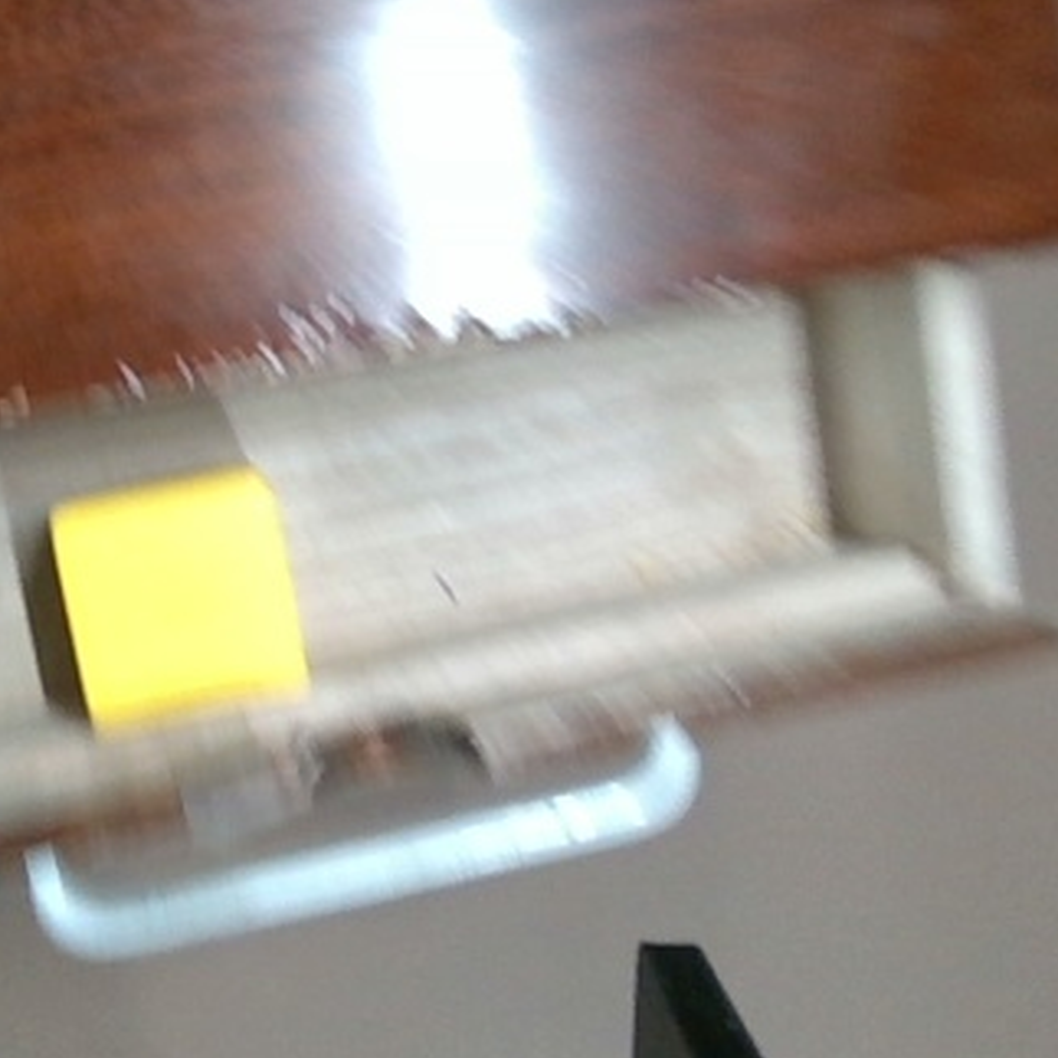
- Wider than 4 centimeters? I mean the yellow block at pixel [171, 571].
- Yes
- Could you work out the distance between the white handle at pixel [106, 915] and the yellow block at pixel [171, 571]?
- 8.3 centimeters
